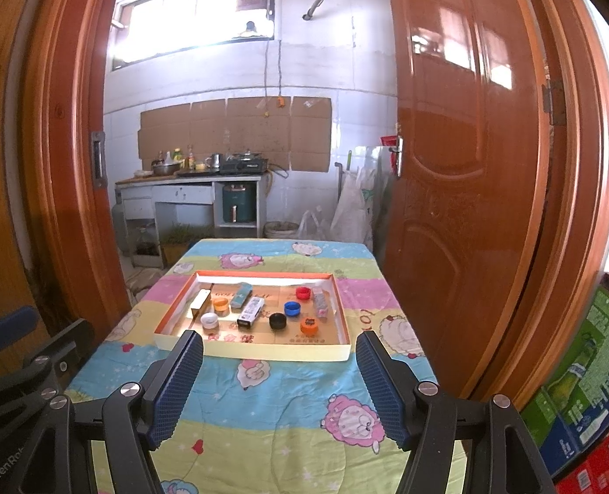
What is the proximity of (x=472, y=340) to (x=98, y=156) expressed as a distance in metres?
0.91

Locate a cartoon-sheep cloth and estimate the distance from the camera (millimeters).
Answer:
(269,423), 264 millimeters

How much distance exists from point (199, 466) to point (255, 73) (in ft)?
8.19

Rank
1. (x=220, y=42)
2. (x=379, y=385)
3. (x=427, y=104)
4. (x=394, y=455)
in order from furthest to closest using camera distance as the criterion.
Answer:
(x=220, y=42) > (x=427, y=104) > (x=394, y=455) > (x=379, y=385)

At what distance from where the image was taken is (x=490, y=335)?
50.8 cm

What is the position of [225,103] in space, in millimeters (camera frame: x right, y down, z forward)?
(-654, -1266, 2044)

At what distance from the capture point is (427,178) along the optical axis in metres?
0.88

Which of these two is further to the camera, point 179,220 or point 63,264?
point 179,220

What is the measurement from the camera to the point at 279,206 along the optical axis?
232.3 centimetres

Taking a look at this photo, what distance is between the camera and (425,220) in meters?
0.90

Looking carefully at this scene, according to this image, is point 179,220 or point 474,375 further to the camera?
point 179,220

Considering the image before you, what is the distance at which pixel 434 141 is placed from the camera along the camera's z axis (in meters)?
0.79

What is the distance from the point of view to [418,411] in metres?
0.07

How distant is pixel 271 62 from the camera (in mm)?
1930

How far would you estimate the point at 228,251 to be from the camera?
0.76 m

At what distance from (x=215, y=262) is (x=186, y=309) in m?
0.23

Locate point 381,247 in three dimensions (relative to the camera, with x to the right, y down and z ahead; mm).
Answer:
(521, -4, 1783)

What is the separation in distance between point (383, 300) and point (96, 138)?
24.73 inches
